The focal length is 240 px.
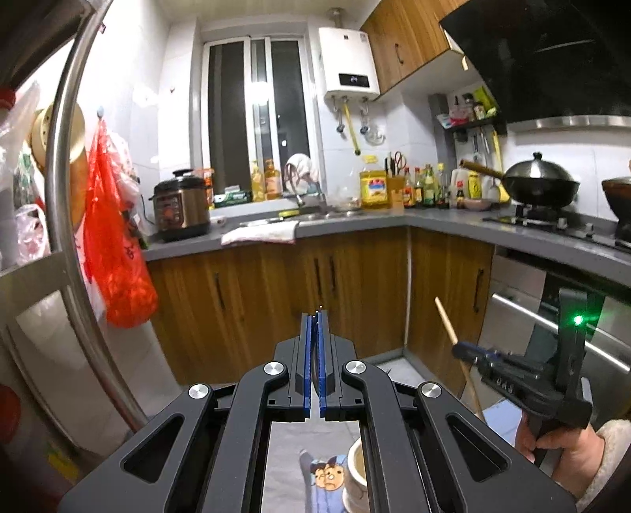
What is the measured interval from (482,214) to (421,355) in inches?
28.07

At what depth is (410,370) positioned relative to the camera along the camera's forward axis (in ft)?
3.697

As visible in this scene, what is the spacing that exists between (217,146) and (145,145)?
55.6 centimetres

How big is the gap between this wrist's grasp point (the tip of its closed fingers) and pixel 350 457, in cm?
17.6

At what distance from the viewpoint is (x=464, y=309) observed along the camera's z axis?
72.8 cm

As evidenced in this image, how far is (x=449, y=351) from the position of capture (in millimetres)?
823

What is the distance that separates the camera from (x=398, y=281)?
1.088 metres

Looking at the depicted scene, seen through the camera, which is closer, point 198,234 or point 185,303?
point 185,303

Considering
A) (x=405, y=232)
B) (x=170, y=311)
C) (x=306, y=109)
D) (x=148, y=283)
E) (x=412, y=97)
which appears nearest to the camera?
(x=148, y=283)

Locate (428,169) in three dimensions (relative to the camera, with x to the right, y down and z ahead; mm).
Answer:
(654, -529, 1234)

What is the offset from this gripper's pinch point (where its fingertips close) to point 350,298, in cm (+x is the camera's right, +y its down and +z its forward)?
(15.0, 13.1, 92.4)

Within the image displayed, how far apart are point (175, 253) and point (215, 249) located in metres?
0.169

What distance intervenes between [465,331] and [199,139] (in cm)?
180.3

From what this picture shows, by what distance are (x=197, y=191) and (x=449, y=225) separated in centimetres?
103.2

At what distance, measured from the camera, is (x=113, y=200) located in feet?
1.663

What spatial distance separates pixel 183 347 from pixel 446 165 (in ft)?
5.701

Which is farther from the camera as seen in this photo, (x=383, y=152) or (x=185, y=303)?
(x=383, y=152)

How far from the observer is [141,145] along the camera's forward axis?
87.9 cm

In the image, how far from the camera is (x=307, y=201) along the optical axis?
135.7 cm

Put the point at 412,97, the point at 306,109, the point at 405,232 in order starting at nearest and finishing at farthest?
the point at 405,232
the point at 412,97
the point at 306,109

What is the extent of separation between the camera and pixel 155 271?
2.753 ft

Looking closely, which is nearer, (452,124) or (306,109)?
(452,124)

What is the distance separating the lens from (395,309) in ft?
3.683

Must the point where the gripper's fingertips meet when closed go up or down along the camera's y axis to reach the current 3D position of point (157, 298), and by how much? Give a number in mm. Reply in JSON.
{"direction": "down", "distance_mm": 95}

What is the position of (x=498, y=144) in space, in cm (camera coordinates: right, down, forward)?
(91.6, -58.2, 85.8)

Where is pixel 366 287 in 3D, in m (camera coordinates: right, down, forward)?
(0.221, 0.117, 1.058)

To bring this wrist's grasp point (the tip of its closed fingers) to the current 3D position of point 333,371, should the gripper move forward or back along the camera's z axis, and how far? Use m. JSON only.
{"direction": "back", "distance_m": 0.053}
